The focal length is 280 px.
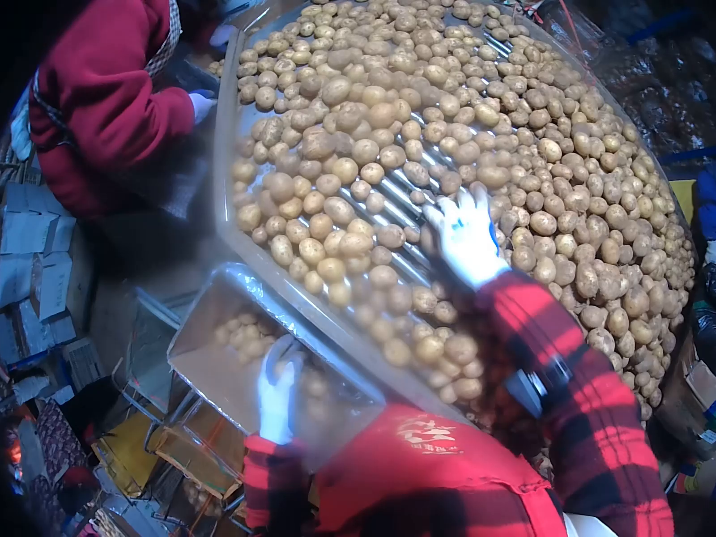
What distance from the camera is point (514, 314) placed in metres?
0.282

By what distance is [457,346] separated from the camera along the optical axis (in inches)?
16.06

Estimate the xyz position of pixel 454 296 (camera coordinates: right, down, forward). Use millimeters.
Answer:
(158, 46, 435)

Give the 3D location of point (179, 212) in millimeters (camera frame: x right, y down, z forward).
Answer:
(-520, -174, 666)

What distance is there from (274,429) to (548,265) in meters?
0.496

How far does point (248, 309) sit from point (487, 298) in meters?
0.590

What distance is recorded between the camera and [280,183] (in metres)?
0.424

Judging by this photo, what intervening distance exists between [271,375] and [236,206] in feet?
0.968

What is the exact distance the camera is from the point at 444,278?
0.450 meters

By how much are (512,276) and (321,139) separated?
1.159ft

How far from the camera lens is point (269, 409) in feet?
1.129

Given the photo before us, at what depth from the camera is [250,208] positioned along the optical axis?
452 mm

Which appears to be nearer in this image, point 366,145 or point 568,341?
point 568,341

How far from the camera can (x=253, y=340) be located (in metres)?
0.687

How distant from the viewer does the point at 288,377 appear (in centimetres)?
36.7

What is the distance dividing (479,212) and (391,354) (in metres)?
0.265

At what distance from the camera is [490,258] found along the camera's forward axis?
0.350 meters

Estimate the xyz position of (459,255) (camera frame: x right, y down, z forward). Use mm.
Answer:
(137, -20, 358)

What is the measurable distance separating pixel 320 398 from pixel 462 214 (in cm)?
55.6
